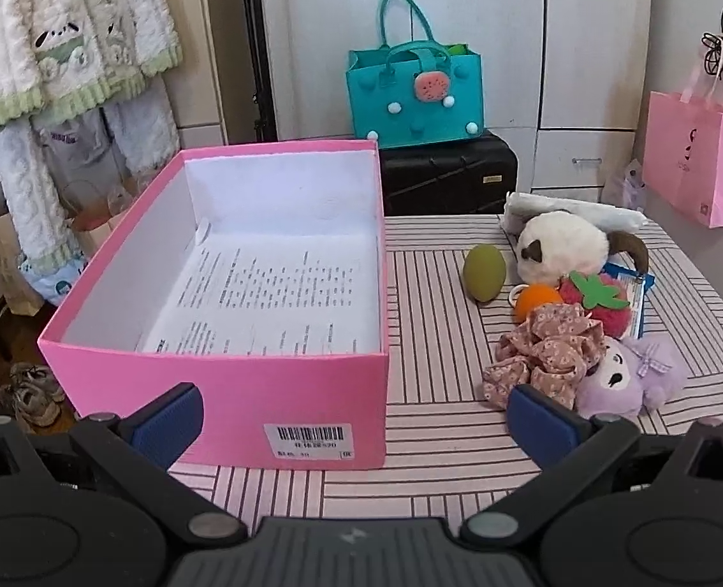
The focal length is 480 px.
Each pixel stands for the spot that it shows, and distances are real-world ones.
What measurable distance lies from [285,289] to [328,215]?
0.317 feet

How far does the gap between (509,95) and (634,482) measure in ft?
4.065

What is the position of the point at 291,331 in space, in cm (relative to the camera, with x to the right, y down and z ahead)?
(-5.8, 3.1, 39.3)

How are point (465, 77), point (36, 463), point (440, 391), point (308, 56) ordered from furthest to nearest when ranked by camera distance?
point (308, 56)
point (465, 77)
point (440, 391)
point (36, 463)

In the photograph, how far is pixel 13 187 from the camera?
0.740 meters

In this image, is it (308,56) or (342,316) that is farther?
(308,56)

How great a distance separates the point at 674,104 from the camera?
0.899 meters

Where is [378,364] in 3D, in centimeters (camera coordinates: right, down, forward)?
(0.8, 3.4, 22.4)

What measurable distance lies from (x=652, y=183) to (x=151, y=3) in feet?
4.335

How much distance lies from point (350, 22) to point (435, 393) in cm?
97.3

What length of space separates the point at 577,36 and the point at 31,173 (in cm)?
133.4

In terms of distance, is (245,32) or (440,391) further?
(245,32)

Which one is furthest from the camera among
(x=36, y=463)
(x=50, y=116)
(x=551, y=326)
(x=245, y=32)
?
(x=245, y=32)

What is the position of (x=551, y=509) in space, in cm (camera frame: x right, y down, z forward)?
(2.9, 3.3, 6.4)

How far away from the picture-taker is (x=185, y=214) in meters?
0.468

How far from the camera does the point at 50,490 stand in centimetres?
6.0

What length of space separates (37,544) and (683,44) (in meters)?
1.400

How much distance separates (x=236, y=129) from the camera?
132.1 cm

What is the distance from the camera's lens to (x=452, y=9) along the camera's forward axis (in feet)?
3.246

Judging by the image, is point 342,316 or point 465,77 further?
point 465,77

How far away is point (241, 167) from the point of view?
1.502 feet

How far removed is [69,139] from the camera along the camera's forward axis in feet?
3.779

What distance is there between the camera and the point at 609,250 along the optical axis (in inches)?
14.90
